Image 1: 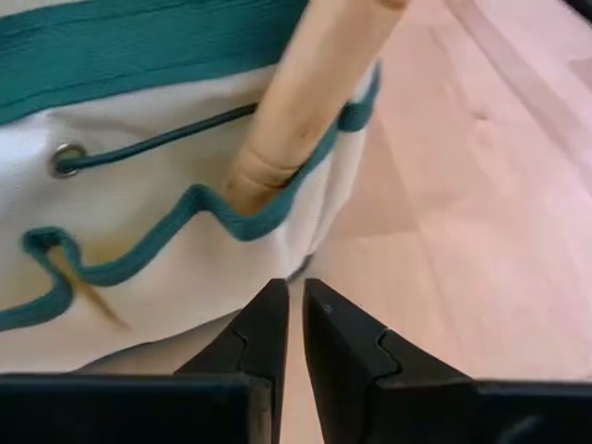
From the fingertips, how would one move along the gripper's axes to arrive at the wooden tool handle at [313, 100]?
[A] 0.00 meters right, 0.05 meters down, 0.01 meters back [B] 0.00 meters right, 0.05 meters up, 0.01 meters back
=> [B]
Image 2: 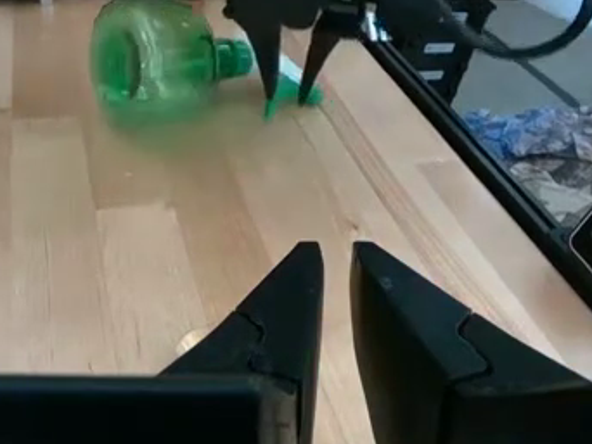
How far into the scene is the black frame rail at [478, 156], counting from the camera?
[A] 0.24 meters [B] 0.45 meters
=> [B]
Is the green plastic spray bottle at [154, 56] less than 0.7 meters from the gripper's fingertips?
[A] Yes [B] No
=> [A]
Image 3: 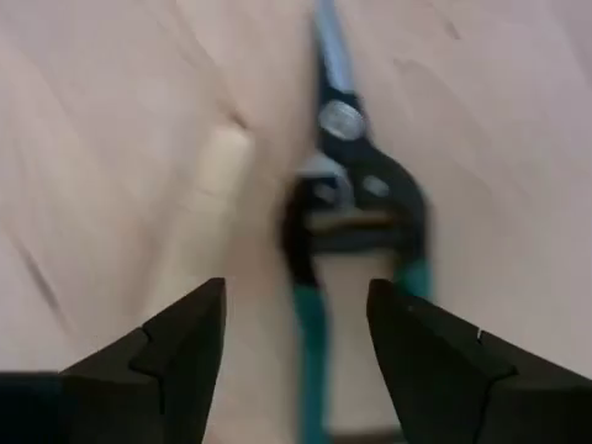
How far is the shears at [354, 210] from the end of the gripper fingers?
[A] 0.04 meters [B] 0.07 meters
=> [A]
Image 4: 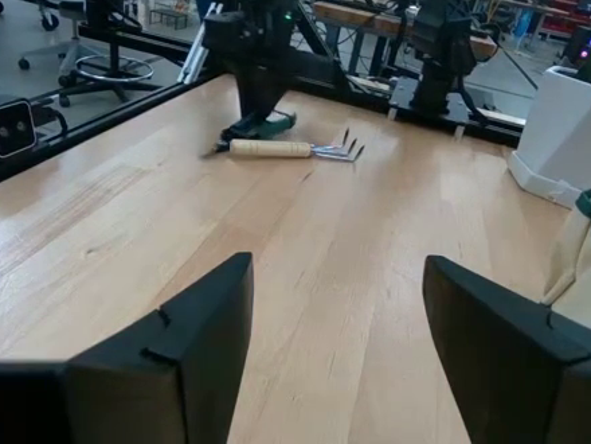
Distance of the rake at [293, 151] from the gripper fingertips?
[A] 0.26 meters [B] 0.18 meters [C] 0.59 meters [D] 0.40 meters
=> [D]
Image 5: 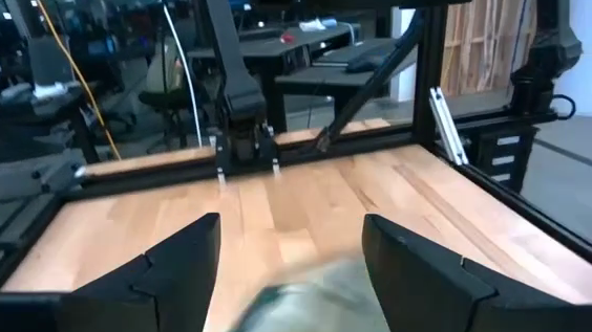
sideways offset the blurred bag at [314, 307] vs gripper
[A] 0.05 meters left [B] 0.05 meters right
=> [B]
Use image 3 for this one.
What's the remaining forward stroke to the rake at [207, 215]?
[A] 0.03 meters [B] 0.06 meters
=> [A]
